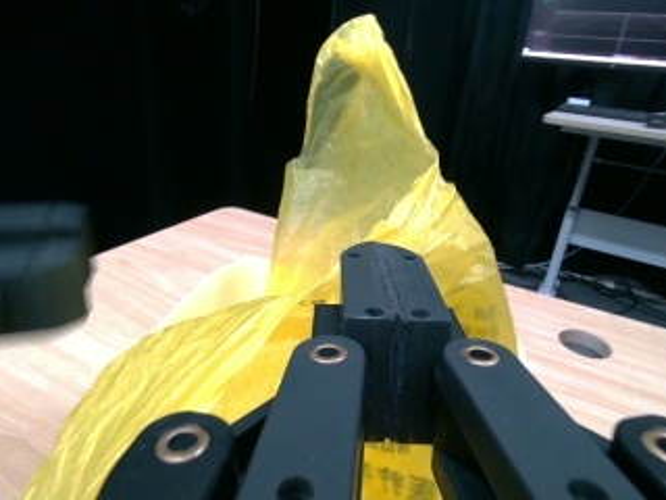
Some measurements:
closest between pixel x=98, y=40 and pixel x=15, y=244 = pixel x=15, y=244
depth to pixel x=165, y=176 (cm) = 147
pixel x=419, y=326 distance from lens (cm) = 8
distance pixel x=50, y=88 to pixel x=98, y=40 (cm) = 18
